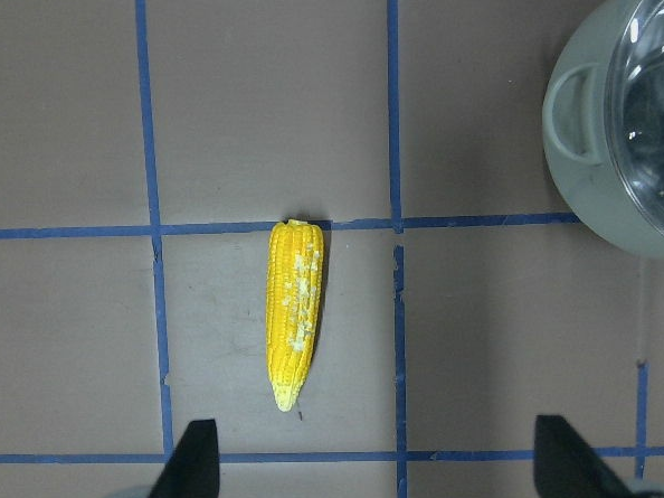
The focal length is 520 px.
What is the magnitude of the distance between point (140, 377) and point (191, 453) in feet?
1.451

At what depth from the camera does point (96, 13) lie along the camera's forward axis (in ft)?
1.607

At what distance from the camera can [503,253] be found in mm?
504

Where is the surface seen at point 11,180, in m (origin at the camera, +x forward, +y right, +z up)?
(0.510, -0.316, 0.067)

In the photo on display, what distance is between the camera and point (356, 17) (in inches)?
19.03

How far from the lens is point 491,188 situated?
49.7cm

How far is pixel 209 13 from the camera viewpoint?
19.17 inches

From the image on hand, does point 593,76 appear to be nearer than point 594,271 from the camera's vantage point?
Yes

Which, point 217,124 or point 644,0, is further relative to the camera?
point 217,124

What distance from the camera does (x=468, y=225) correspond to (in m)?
0.502

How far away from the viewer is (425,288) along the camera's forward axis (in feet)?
1.673

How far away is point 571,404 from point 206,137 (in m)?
0.447

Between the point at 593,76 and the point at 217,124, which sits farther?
the point at 217,124

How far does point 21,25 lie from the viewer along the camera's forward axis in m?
0.493

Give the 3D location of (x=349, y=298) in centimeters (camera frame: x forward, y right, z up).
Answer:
(51.4, 1.7, -4.9)

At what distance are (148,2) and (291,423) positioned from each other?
0.433 metres

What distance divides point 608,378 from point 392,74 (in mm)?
365

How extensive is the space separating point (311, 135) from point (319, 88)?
45 millimetres

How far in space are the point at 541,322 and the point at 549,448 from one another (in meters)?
0.404

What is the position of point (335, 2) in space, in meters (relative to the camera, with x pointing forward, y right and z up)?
(0.483, 0.004, 0.230)

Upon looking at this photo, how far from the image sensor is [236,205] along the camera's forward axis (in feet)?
1.662
